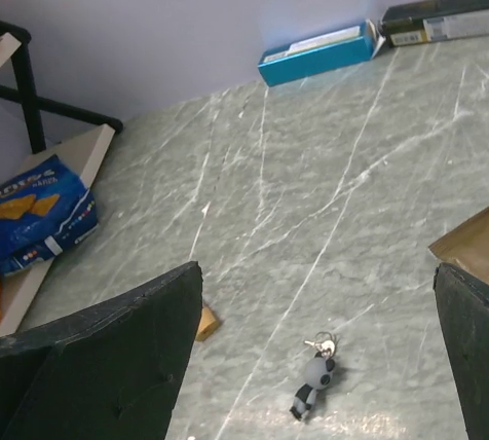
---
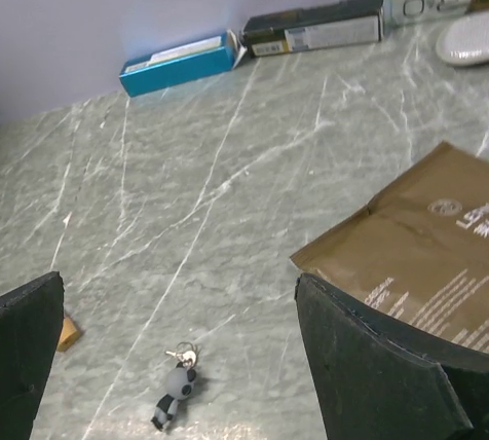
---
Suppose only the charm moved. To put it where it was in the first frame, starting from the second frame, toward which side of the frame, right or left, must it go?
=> right
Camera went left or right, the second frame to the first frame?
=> left
